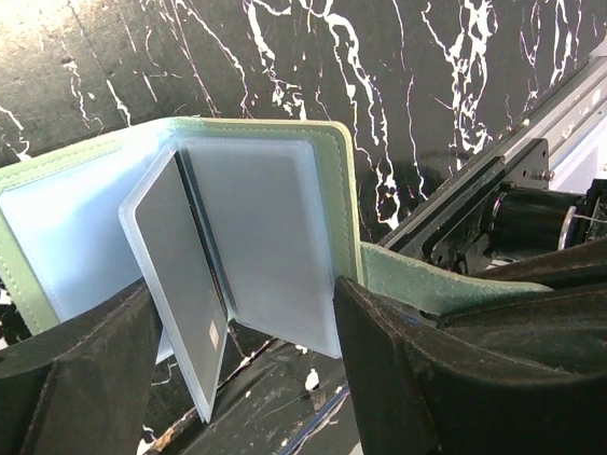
Q1. If you guide a person facing the camera toward the grey credit card at pixel (176, 253) by clock directions, with 12 straight ahead, is it closer to 3 o'clock or 9 o'clock?
A1. 3 o'clock

Q2. Which direction, left or right, would a camera pan that heads away from the grey credit card at pixel (176, 253)?
A2. right

